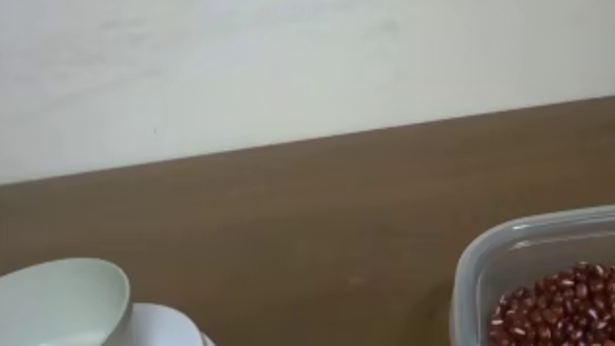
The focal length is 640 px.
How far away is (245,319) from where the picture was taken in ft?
1.358

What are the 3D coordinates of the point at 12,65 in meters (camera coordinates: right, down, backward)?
(-0.290, -0.106, -0.689)

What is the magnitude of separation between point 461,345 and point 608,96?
16.55 inches

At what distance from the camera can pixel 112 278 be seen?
1.102 feet

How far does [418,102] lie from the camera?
612 mm

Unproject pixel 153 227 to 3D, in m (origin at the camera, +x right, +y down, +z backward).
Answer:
(-0.129, 0.048, -0.568)

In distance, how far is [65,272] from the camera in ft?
1.171

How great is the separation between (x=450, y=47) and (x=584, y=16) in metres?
0.123

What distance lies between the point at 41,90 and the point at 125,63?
10.1 cm

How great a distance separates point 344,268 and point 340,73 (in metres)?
0.242

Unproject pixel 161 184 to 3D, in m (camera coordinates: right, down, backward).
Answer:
(-0.139, 0.012, -0.649)

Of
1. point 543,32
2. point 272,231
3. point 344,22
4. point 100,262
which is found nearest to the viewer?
point 100,262

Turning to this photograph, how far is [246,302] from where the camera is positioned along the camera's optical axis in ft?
1.414

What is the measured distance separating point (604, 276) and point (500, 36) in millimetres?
338

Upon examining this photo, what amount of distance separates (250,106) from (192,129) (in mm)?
70

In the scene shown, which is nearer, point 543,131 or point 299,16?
point 543,131

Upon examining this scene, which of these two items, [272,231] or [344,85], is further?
[344,85]

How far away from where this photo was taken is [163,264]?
50.5cm

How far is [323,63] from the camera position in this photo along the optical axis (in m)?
0.615

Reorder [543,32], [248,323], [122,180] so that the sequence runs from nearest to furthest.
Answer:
[248,323] → [543,32] → [122,180]

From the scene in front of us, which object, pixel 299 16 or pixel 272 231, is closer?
pixel 272 231

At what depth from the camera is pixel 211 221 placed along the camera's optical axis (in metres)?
0.547

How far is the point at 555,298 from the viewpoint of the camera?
0.918 ft
